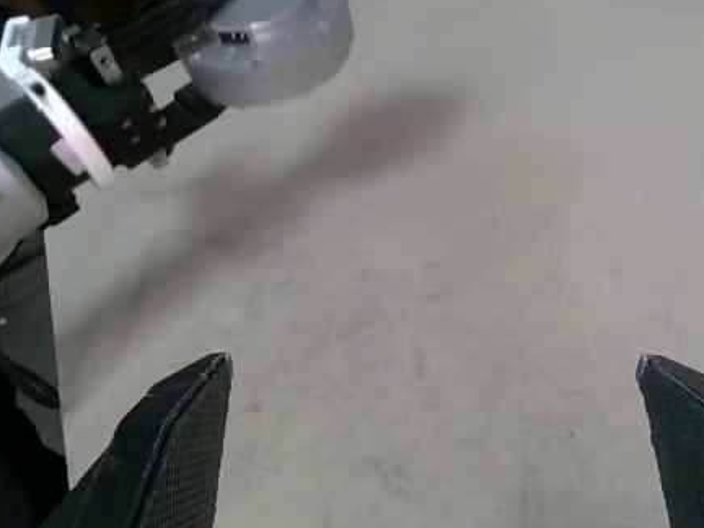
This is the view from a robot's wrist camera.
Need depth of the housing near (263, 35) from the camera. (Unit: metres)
about 0.27 metres

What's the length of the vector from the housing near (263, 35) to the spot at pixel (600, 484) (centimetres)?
about 21 centimetres

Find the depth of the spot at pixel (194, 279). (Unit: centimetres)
about 36 centimetres

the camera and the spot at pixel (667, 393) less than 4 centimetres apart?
no

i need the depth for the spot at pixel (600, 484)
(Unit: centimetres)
about 19 centimetres

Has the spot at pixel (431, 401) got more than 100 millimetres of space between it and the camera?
yes

